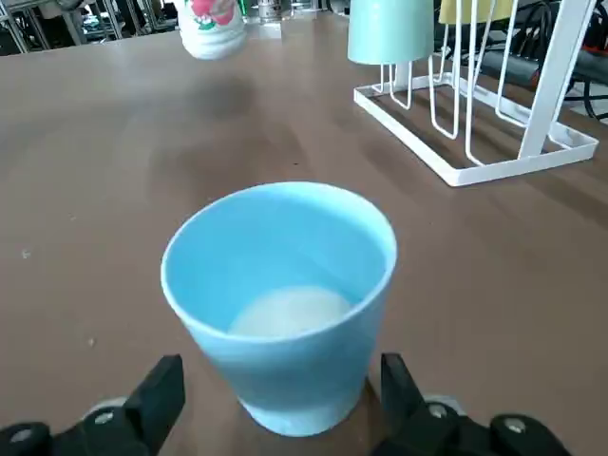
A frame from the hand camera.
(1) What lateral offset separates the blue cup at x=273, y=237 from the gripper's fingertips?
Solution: 5 millimetres left
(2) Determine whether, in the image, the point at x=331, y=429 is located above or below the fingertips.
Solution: below
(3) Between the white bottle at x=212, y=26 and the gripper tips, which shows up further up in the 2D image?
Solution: the white bottle at x=212, y=26
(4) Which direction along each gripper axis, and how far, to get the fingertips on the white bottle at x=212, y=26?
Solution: 77 millimetres left / 219 millimetres up / 206 millimetres forward
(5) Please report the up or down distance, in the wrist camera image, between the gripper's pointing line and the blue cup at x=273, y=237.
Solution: 51 millimetres up
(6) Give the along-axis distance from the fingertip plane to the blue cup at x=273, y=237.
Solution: approx. 8 millimetres
